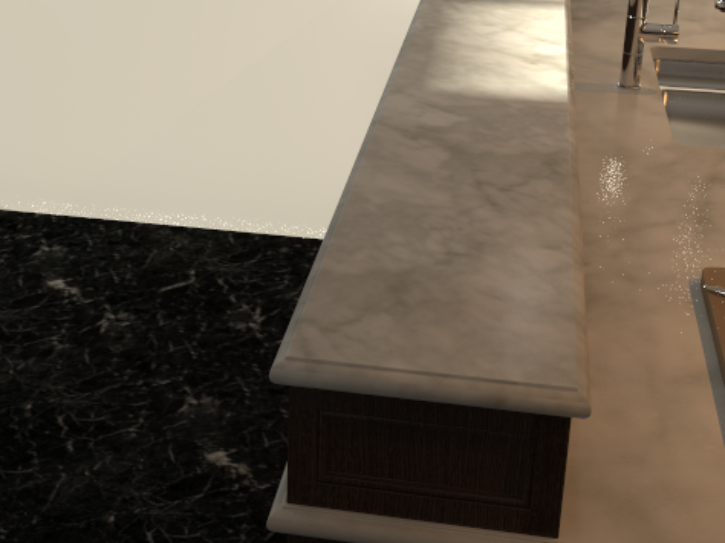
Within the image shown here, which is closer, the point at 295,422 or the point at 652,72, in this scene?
the point at 295,422

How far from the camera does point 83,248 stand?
170 inches

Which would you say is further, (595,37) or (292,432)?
(595,37)

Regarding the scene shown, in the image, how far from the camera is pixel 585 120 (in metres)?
2.79

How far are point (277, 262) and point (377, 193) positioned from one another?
2.45 m

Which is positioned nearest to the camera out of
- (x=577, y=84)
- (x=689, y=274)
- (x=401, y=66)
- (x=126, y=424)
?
(x=689, y=274)

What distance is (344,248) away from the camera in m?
1.69

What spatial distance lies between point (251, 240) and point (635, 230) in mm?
2321

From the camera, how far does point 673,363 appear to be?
6.06 ft

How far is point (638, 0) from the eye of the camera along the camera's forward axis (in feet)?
9.59

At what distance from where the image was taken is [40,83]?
14.4 feet

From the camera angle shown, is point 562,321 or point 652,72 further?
point 652,72

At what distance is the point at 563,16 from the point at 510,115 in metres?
0.71

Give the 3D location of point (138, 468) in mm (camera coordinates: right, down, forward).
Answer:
(-529, 465, 3187)

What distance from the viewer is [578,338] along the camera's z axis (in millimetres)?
1500

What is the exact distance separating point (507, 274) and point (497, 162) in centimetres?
39

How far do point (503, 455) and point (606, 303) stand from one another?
61 cm

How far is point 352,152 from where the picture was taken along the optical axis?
4.34m

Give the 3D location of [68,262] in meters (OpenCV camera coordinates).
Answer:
(-0.93, -0.03, 4.22)

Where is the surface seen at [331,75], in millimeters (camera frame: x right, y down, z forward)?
(-99, -619, 4247)

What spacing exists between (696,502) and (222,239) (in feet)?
9.94

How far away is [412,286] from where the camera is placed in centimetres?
159

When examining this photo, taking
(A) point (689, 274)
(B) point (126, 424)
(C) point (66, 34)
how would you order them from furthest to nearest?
(C) point (66, 34) > (B) point (126, 424) > (A) point (689, 274)
